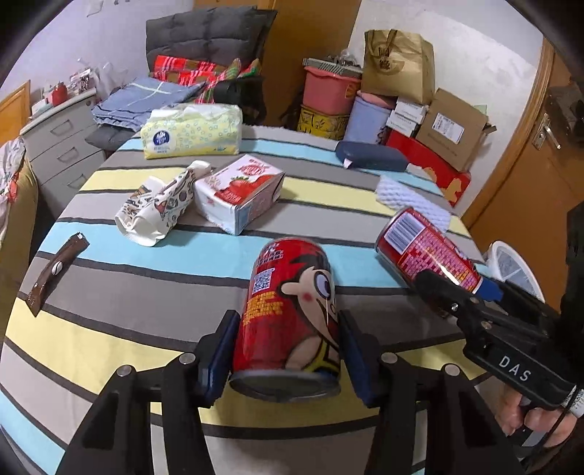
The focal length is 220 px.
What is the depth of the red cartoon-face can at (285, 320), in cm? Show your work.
Actual span ≈ 4.4 cm
Edges: (240, 320), (336, 320)
Apparent span = 336 − 240 = 96 px
Depth = focal length × actual span / apparent span = 220 × 4.4 / 96 = 10.1 cm
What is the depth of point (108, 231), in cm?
15.8
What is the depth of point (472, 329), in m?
0.078
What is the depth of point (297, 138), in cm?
33.2
